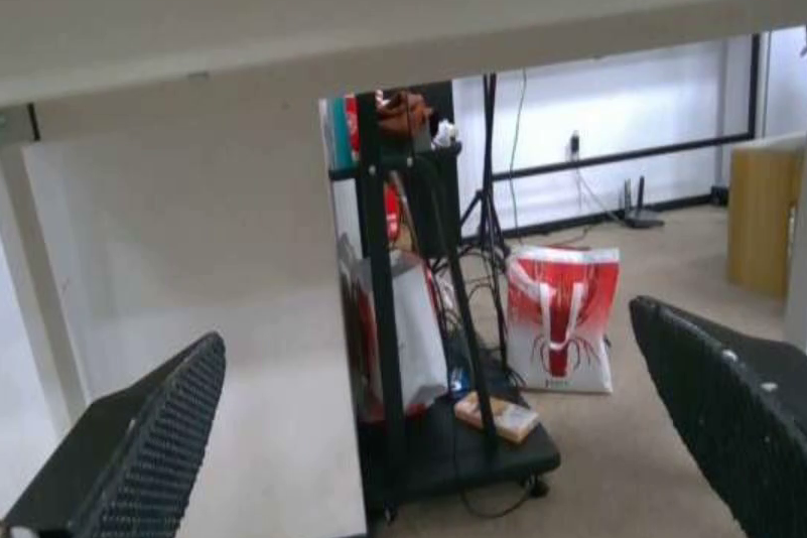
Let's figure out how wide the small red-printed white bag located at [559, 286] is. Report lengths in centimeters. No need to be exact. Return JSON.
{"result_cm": 26}
